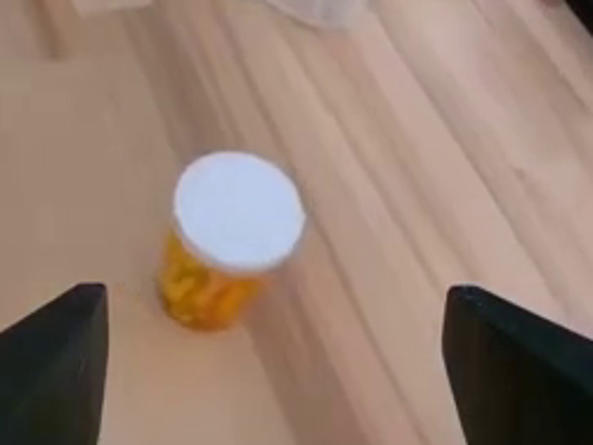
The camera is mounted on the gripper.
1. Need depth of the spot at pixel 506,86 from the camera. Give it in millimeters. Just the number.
428
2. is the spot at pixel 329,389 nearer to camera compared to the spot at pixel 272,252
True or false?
false
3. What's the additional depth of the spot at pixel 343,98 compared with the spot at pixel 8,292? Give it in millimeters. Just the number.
100
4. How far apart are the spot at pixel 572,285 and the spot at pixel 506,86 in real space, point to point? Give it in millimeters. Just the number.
118
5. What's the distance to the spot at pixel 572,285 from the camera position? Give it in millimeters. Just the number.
373
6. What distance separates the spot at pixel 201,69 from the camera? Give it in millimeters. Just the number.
371
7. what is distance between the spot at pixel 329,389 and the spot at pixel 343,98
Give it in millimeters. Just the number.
151
